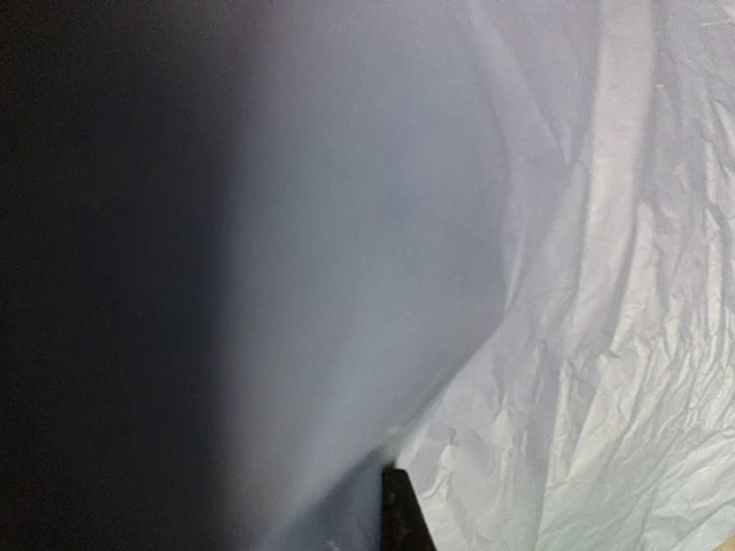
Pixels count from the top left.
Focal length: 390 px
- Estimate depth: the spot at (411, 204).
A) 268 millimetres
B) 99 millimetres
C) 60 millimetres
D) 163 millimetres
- D
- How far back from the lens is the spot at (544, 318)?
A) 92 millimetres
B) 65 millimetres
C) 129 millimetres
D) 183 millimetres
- D
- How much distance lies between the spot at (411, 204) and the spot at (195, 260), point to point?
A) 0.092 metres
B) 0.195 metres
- A
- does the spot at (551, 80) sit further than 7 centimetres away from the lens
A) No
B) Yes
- B
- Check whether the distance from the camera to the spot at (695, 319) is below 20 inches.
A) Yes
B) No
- A
